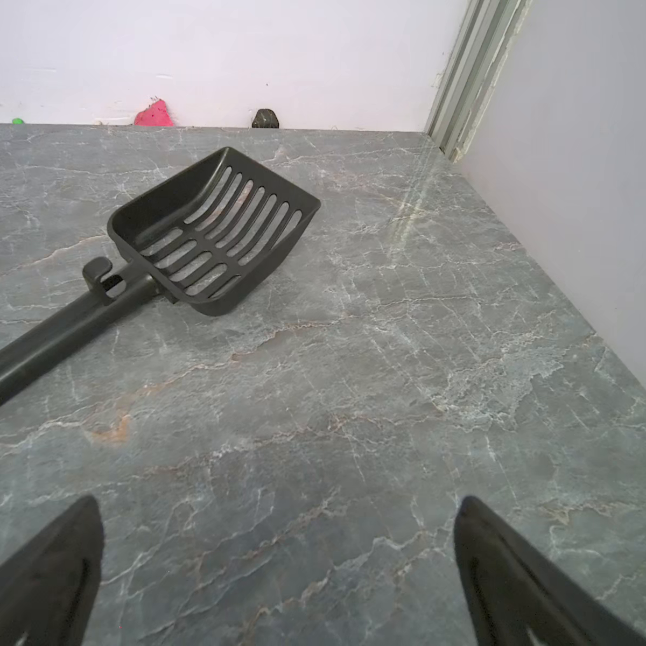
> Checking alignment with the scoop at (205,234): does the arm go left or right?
left
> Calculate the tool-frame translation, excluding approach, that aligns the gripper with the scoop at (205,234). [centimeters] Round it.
5 to the left / 2 up
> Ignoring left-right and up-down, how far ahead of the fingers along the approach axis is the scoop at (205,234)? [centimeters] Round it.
20
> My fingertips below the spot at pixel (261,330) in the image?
yes
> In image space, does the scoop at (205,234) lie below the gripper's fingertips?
no
